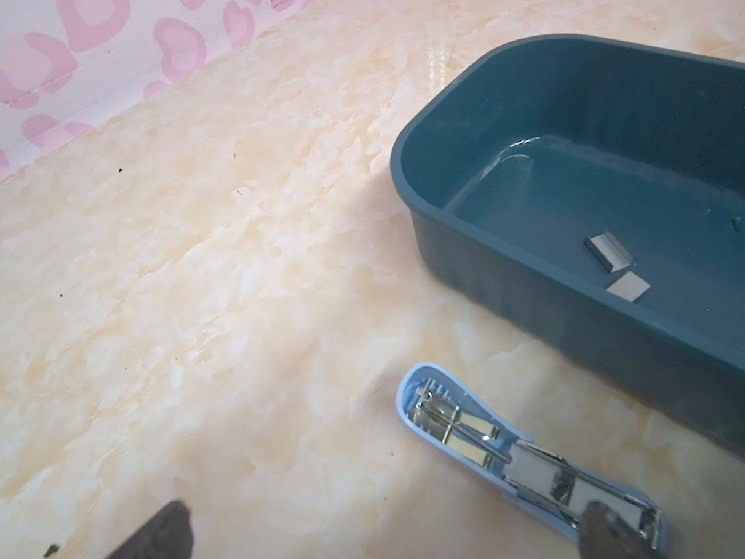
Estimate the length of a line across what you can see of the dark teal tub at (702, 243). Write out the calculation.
Physical span ~ 17.4 cm
Edge pixels: (671, 414), (736, 63)
Span in the image = sqrt((736 - 671)**2 + (414 - 63)**2) = 357 px
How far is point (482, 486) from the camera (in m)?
0.18
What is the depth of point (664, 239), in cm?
23.3
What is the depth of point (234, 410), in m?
0.22
